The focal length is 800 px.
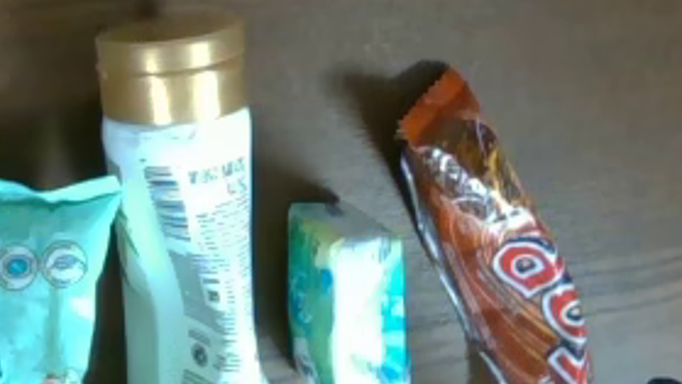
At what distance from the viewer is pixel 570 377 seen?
1.201 ft

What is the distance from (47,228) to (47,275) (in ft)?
0.049

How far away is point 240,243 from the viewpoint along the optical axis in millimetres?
258

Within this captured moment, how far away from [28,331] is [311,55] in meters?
0.147

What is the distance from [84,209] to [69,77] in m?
0.053

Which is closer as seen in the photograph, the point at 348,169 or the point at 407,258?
the point at 348,169

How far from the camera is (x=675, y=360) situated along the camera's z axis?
1.421 feet

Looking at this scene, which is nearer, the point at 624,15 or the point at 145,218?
the point at 145,218

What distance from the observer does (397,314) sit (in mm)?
291

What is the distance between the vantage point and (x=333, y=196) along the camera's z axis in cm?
32.8

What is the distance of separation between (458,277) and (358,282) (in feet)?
0.291

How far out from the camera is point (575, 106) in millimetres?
370

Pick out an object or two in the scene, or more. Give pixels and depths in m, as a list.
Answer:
- tube (189, 297): 0.262 m

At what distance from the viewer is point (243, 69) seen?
0.825 feet

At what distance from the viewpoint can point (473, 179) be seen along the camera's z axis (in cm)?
32.1

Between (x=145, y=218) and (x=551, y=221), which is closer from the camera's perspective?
(x=145, y=218)

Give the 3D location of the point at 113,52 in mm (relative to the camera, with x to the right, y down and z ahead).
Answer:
(-71, -43, 239)

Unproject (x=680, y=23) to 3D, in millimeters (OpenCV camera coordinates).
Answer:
(157, -79, 386)
